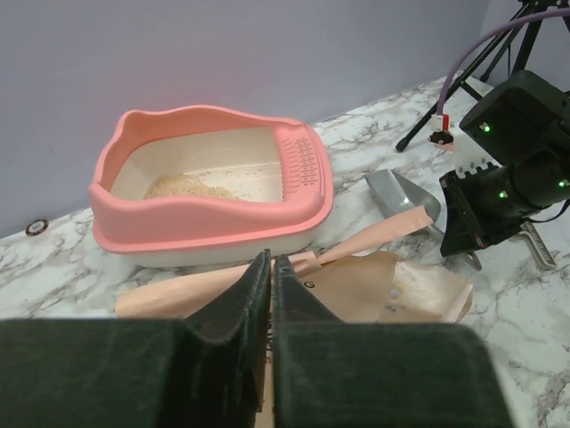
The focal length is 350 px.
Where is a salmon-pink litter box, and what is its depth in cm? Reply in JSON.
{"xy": [214, 212], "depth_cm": 45.4}
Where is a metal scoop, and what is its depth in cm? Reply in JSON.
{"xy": [405, 195], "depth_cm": 54.8}
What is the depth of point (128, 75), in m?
0.574
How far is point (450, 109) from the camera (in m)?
0.778
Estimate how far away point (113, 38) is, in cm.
53.3
